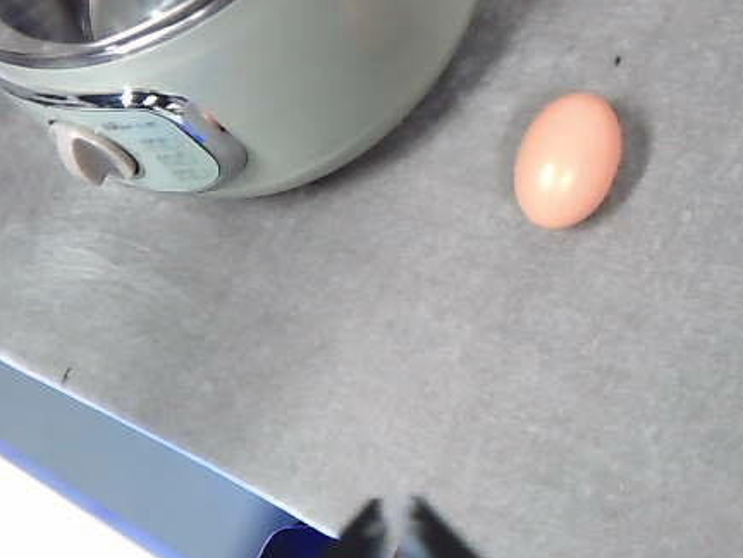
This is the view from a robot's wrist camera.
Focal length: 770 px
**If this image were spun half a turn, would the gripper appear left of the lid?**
yes

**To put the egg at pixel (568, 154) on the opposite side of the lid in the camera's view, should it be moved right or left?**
left

